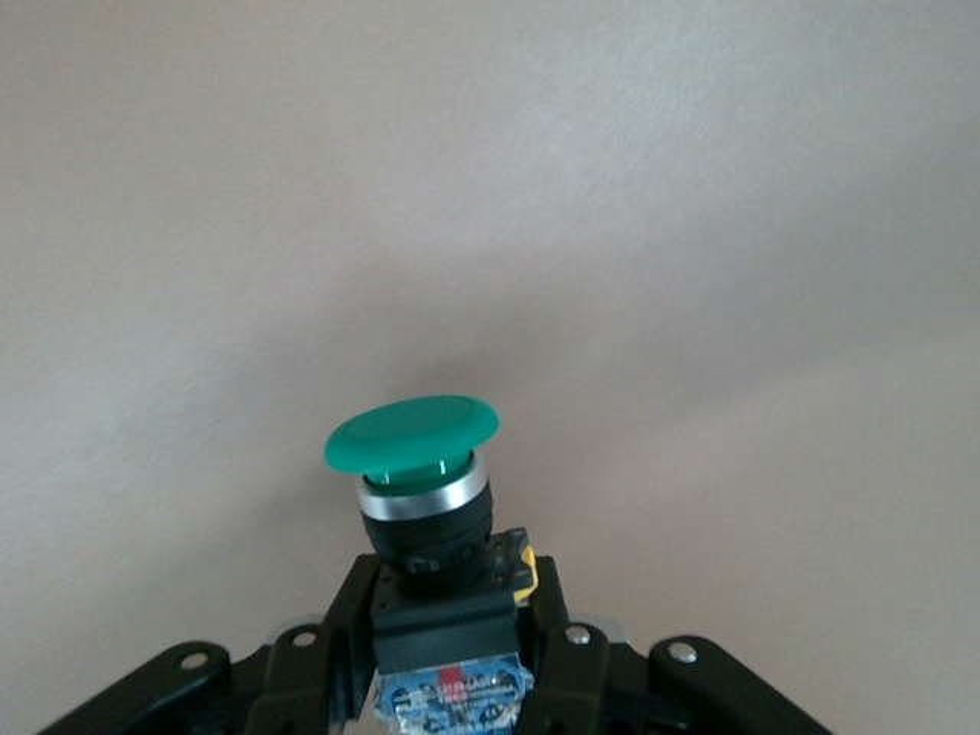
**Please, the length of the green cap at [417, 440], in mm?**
Around 40 mm

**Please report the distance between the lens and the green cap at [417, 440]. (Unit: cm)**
Around 13.0 cm

